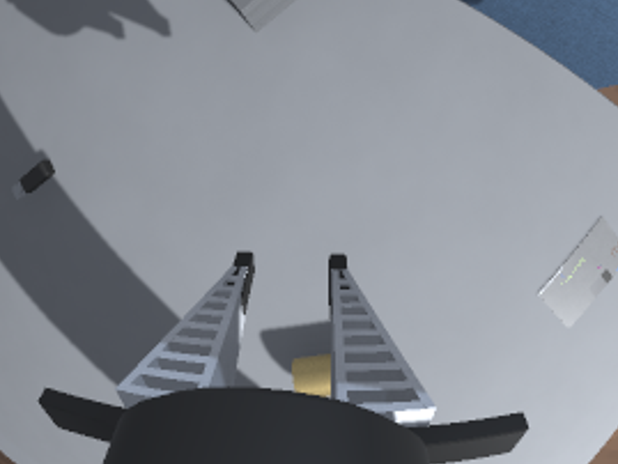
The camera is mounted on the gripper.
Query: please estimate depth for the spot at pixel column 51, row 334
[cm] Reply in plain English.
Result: The distance between the camera and the spot at pixel column 51, row 334 comes out to 33.1 cm.
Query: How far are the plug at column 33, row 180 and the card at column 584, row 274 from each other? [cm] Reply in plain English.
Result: A straight line from the plug at column 33, row 180 to the card at column 584, row 274 would be 47.4 cm long.
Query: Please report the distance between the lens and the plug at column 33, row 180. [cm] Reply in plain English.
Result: The distance from the camera to the plug at column 33, row 180 is 28.8 cm.
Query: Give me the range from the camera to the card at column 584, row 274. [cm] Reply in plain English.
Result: The distance from the camera to the card at column 584, row 274 is 28.4 cm.
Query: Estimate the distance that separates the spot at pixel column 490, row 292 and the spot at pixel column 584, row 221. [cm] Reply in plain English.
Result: A straight line from the spot at pixel column 490, row 292 to the spot at pixel column 584, row 221 would be 9.9 cm long.
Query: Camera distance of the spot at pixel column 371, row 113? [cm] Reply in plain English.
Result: The spot at pixel column 371, row 113 has a depth from the camera of 27.0 cm.
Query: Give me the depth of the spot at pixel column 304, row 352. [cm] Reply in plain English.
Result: The range from the camera to the spot at pixel column 304, row 352 is 31.2 cm.
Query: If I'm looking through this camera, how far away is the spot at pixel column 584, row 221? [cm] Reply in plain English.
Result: Relative to the camera, the spot at pixel column 584, row 221 sits at a depth of 27.6 cm.
